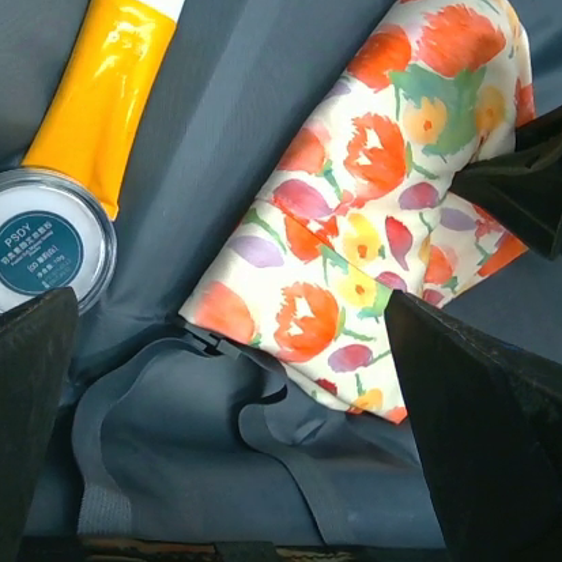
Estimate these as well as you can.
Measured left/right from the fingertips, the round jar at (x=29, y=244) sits 7.9 cm to the left.
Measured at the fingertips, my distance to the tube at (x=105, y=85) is 11.9 cm.
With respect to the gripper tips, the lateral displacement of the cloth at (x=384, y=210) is 8.0 cm to the right.
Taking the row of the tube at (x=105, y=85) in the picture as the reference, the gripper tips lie below it.
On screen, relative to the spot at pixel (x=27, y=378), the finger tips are higher.
